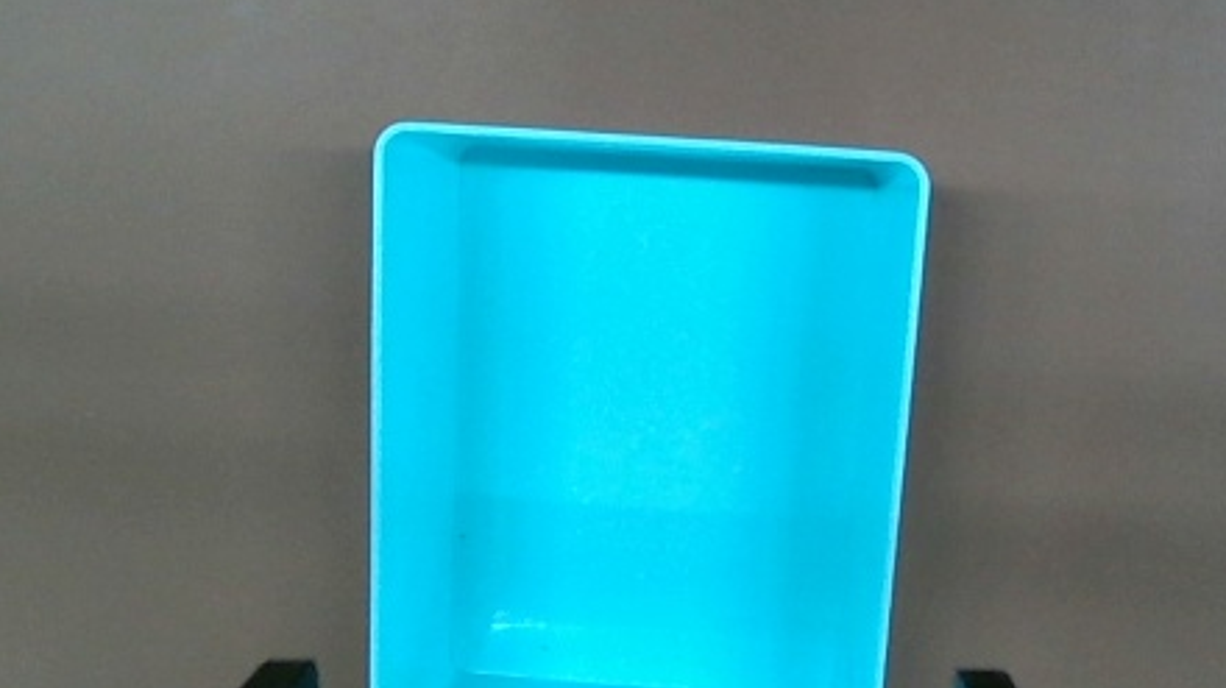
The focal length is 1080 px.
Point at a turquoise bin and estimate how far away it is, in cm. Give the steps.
Location: (645, 338)
Endpoints: (375, 455), (897, 492)
Size in pixels = √((897 − 375)² + (492 − 455)²) = 523 px
Real size ≈ 25.1 cm
Depth = focal length × real size ÷ size in pixels = 1080 × 25.1 ÷ 523 = 51.8 cm
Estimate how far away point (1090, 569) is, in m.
0.58
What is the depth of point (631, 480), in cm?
58.4
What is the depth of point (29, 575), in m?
0.61
